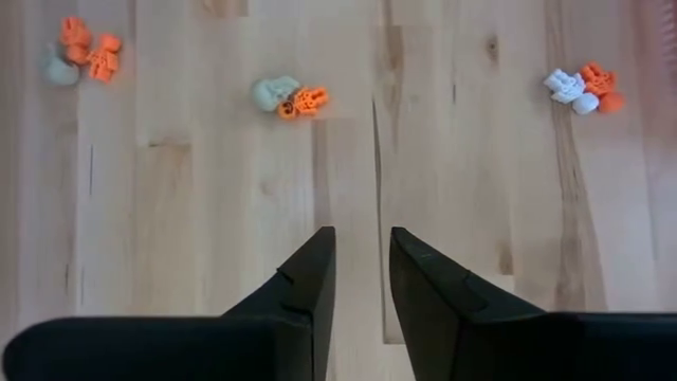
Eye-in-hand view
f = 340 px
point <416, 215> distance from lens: 0.232 metres
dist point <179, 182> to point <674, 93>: 0.341 metres
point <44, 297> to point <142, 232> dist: 0.088 metres
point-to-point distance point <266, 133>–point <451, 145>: 0.129 metres
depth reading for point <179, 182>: 0.247 metres
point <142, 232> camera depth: 0.247 metres
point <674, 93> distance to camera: 0.224 metres
